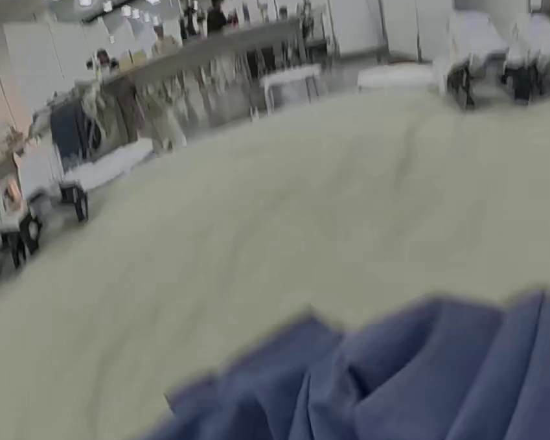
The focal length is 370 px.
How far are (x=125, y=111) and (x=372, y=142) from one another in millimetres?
2096

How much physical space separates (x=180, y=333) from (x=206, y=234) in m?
0.139

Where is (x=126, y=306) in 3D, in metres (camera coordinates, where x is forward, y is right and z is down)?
(0.317, -0.136, 0.067)

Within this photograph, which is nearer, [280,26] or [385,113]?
[385,113]

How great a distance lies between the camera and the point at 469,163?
0.358 m

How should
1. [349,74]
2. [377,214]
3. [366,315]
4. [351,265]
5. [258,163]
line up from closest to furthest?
[366,315] → [351,265] → [377,214] → [258,163] → [349,74]

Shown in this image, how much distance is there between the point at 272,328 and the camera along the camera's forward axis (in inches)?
8.94

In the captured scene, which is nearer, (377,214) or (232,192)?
(377,214)

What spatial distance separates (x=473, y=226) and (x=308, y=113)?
1.723 ft

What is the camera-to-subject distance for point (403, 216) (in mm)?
297

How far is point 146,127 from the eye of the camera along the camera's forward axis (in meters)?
2.364

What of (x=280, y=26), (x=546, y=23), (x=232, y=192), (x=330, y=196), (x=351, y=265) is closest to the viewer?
(x=351, y=265)

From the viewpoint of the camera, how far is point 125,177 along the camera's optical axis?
76.9 cm

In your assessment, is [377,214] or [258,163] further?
[258,163]

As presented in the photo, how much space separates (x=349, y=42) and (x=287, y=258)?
5.824 meters

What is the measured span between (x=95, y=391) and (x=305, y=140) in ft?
1.423

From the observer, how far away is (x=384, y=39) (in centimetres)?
521.8

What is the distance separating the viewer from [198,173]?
0.585 m

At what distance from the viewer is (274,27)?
1948mm

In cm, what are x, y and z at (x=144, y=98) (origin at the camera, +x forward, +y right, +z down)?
(221.1, -83.4, -76.9)

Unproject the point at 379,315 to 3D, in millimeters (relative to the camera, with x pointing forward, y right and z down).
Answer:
(205, 61, 56)

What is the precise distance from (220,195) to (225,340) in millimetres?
257

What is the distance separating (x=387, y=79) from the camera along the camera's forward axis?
1097mm
